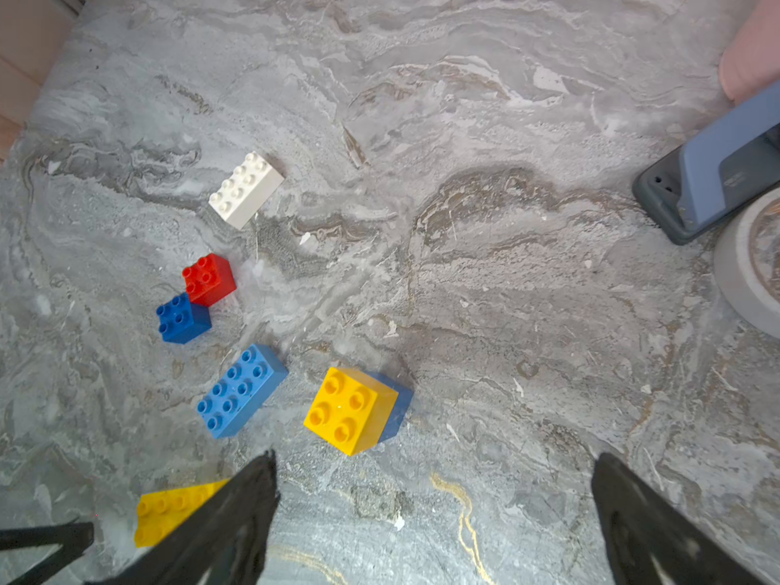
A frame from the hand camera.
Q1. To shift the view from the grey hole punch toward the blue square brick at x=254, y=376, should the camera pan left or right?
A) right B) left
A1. B

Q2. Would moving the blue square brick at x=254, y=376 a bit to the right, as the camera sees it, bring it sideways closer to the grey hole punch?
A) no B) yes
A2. B

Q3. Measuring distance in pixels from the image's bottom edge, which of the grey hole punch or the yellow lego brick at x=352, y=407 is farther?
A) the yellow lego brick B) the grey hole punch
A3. B

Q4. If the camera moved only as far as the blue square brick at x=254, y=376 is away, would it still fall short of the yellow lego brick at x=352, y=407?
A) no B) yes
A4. A

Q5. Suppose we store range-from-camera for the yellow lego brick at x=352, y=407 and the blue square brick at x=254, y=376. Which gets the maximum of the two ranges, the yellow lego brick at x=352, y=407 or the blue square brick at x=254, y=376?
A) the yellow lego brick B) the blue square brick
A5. B

